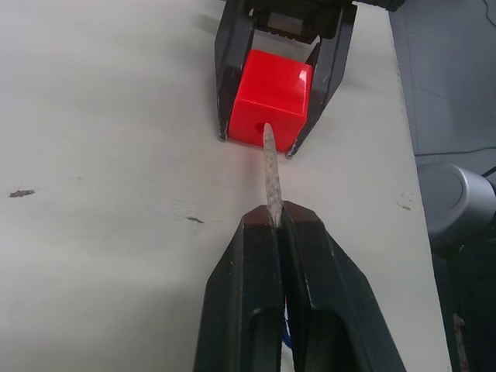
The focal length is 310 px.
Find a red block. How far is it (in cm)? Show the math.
Pixel: (273, 94)
Opposite edges: (237, 92), (306, 111)
Size in pixels = √((306 - 237)² + (111 - 92)²) = 72 px
Real size ≈ 3.0 cm
Depth = focal length × real size / size in pixels = 310 × 3.0 / 72 = 12.9 cm
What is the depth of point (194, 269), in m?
0.11
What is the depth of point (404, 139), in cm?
17.4
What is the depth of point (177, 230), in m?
0.12
